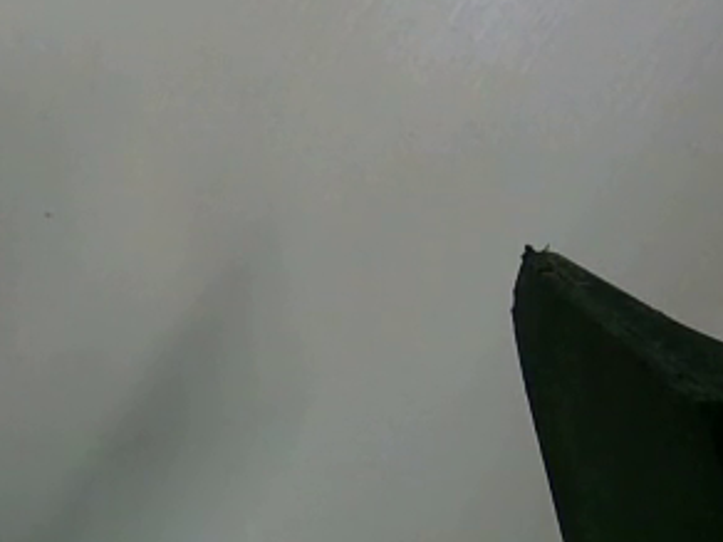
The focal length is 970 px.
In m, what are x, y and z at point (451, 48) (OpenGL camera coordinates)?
(0.028, 0.070, -0.302)

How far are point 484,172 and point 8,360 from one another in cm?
15.9

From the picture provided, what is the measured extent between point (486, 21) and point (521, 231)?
0.071 m

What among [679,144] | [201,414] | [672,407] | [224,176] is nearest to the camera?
[672,407]

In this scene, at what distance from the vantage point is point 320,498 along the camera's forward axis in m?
0.333

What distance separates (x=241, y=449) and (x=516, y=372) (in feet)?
0.318

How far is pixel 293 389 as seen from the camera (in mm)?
318

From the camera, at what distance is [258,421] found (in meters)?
0.317

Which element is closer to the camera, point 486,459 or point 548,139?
point 548,139

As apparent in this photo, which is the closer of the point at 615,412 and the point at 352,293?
the point at 615,412

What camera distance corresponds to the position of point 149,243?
0.288m

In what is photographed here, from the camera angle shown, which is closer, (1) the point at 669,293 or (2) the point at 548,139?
(2) the point at 548,139

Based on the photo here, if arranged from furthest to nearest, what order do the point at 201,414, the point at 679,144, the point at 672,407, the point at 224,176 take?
the point at 679,144
the point at 201,414
the point at 224,176
the point at 672,407

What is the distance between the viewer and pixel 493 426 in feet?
1.137

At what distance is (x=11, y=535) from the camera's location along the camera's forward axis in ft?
0.987

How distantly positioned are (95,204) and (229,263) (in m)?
0.045

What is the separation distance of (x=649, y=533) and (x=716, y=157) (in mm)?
266

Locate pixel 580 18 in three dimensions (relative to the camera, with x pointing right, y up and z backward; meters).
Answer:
(0.071, 0.082, -0.313)

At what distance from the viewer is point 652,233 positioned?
13.59 inches

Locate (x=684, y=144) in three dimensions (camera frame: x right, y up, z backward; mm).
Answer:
(110, 44, -339)

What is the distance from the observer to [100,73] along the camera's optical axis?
0.269 metres

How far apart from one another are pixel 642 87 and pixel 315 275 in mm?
126

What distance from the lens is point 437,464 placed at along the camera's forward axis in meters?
0.343
